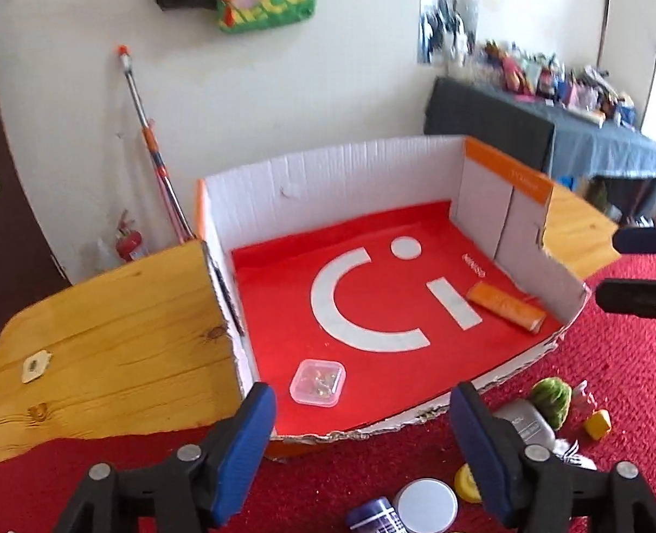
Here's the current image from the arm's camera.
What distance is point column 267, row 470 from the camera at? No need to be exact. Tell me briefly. The depth is 184 millimeters.
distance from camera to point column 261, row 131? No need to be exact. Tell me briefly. 1218 millimeters from the camera.
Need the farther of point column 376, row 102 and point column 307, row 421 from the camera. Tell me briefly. Point column 376, row 102 is deeper.
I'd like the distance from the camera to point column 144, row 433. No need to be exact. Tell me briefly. Depth: 208 millimeters.
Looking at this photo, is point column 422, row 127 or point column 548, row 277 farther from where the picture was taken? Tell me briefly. Point column 422, row 127, it's more distant.
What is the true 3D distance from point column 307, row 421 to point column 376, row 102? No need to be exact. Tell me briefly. Roughly 1338 millimeters in a straight line.
